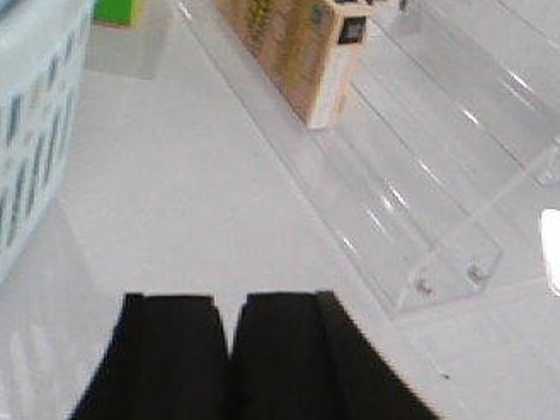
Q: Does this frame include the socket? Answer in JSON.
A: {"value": false}
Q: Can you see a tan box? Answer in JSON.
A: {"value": true}
